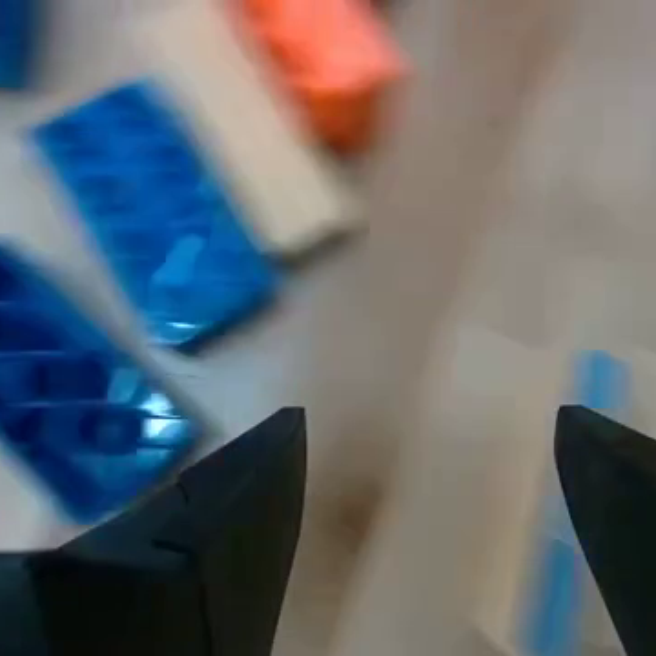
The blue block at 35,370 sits 9 centimetres from the gripper's fingertips.
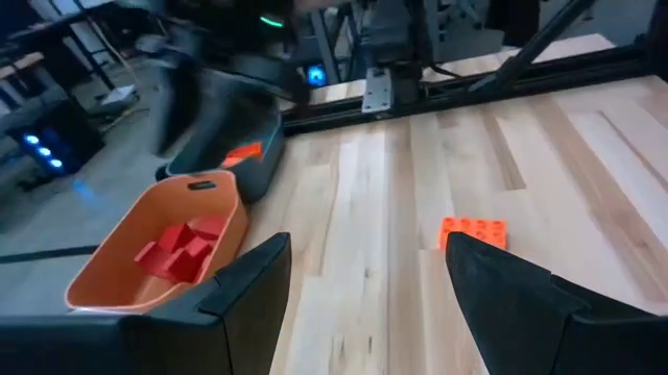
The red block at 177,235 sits 42 centimetres from the gripper's fingertips.
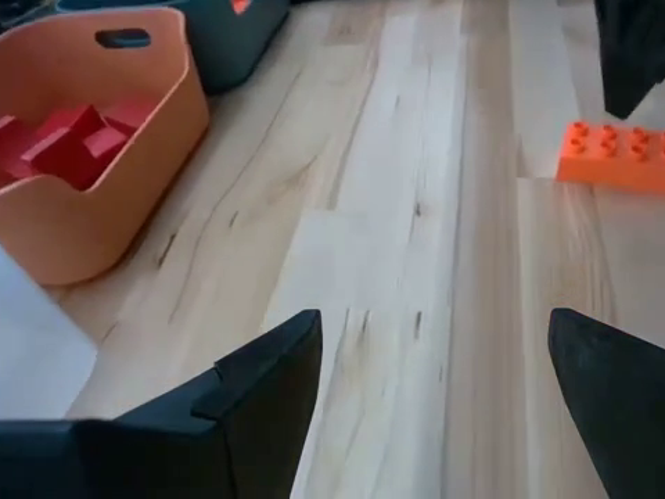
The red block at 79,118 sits 35 centimetres from the gripper's fingertips.
